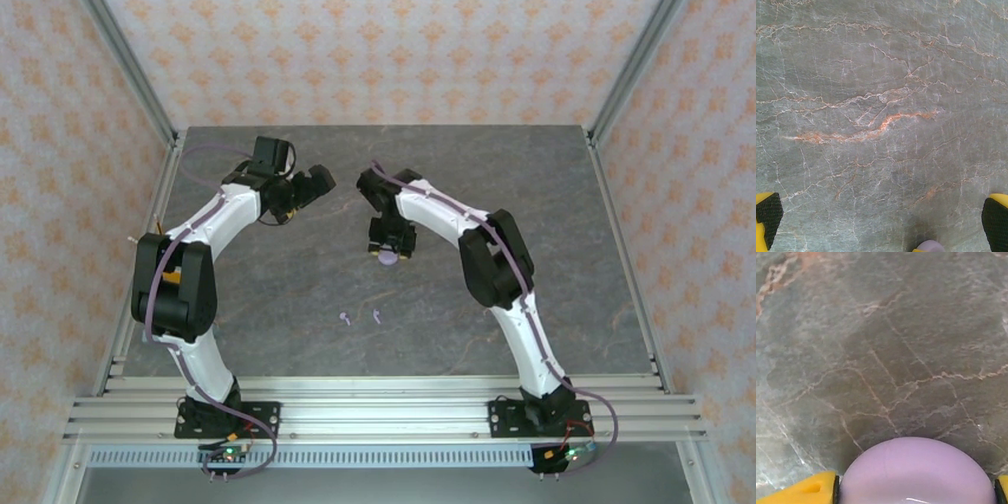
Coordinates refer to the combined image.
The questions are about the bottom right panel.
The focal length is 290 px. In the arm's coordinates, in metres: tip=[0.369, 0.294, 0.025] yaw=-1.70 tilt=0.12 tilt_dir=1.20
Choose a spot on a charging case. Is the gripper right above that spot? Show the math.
Charging case: pixel (917, 491)
Going straight down, the gripper lands at: (923, 490)
Offset right in the image ≈ 0.000 m
Offset up in the image ≈ 0.011 m
Image right, in the arm's axes = (cos(yaw), sin(yaw)) = (cos(-1.70), sin(-1.70)) = (-0.129, -0.992)
Image up, in the arm's axes = (-sin(yaw), cos(yaw)) = (0.992, -0.129)
Move = offset right × image right + offset up × image up = 0.000 × (-0.129, -0.992) + 0.011 × (0.992, -0.129) = (0.011, -0.001) m
Goal = tip + move = (0.369, 0.294) + (0.011, -0.001) = (0.380, 0.293) m
Length of the move = √(0.011² + (-0.001)²) = 0.011 m
Lined up (within 0.02 m)? 0.011 < 0.02, so yes
